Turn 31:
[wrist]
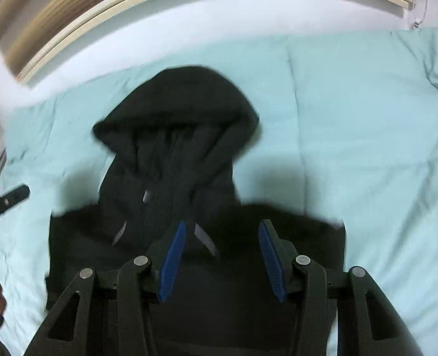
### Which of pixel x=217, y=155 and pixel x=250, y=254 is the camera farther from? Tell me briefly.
My answer is pixel x=217, y=155.

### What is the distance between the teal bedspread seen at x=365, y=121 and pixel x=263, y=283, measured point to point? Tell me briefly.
I'd say 0.303 metres.

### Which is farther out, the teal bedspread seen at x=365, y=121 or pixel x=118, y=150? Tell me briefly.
Pixel x=118, y=150 is the farther one.

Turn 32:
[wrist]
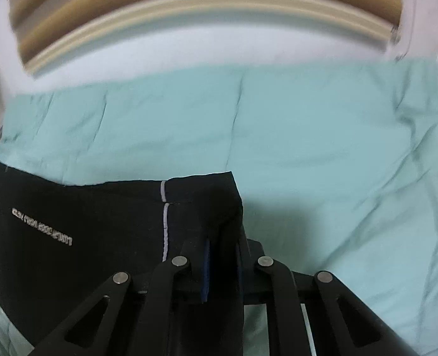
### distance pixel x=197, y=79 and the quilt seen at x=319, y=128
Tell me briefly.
Approximately 0.310 metres.

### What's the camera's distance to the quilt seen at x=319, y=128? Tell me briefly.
I'd estimate 0.326 metres.

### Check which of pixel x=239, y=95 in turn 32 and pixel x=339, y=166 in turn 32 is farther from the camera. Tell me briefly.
That's pixel x=239, y=95 in turn 32.

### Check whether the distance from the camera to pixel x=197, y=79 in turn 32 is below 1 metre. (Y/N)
Y

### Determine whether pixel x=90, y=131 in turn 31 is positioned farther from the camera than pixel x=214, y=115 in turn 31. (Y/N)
Y

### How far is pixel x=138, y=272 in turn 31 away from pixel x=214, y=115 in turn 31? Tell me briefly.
Roughly 0.235 metres in a straight line.

